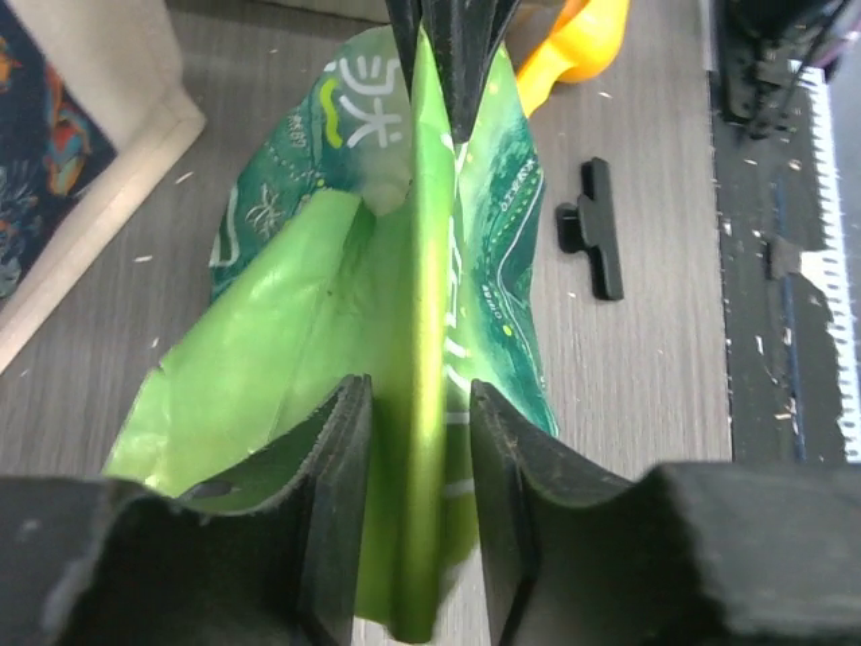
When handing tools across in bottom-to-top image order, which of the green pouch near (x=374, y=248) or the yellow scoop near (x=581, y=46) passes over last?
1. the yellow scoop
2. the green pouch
1. the yellow scoop
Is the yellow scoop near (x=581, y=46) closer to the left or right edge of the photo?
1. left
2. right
2. right
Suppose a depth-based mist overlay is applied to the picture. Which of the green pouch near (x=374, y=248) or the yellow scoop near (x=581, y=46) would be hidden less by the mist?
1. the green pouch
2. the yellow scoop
1. the green pouch
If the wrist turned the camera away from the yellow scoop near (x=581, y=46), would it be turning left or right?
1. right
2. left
2. left
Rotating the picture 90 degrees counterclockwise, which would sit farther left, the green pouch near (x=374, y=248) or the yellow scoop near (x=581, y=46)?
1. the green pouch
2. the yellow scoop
2. the yellow scoop
